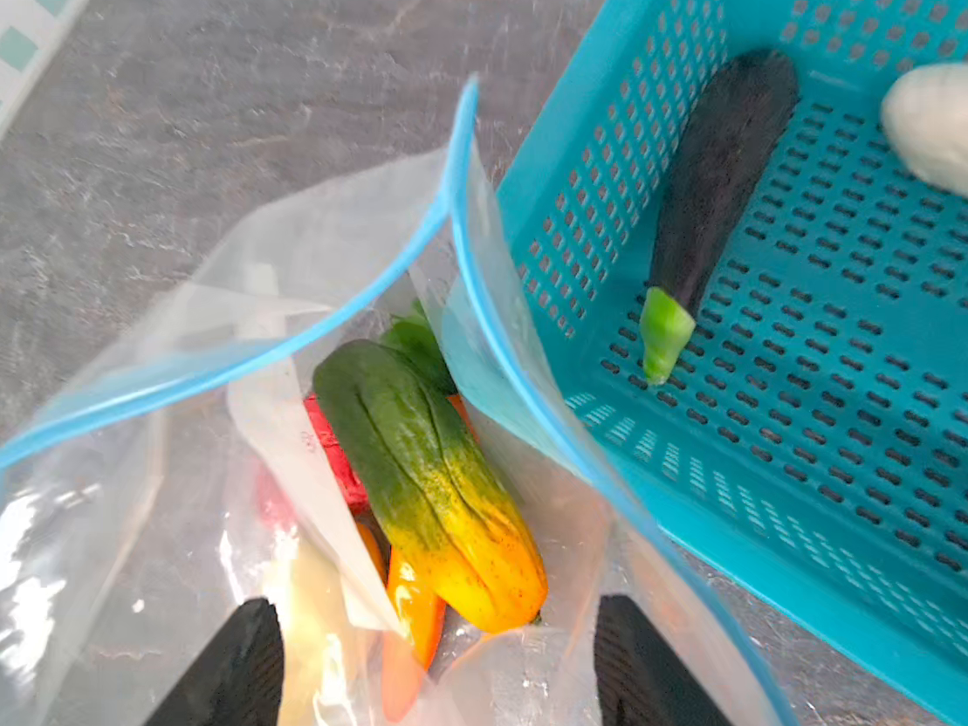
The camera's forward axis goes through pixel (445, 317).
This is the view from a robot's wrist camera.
What is the position of the dark eggplant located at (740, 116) expressed in the camera frame? Axes: x right, y down, z forward. Answer in inches.
=> [5.5, -3.2, 10.7]
